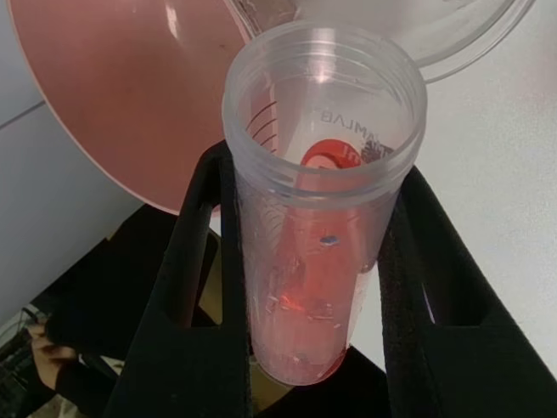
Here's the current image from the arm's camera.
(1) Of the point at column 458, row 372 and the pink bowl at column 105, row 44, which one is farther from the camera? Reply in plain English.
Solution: For the pink bowl at column 105, row 44 versus the point at column 458, row 372, the deeper object is the pink bowl at column 105, row 44.
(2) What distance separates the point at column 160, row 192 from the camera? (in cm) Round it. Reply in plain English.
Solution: Along the camera's viewing axis, the point at column 160, row 192 is 28 centimeters out.
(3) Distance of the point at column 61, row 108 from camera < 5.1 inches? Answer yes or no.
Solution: No.
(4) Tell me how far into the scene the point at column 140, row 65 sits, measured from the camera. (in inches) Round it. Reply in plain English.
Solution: In camera coordinates, the point at column 140, row 65 has a depth of 11 inches.
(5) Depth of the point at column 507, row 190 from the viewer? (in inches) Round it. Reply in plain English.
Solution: Measured from the camera, the point at column 507, row 190 is 10 inches away.
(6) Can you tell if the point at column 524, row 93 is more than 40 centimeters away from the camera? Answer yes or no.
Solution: No.
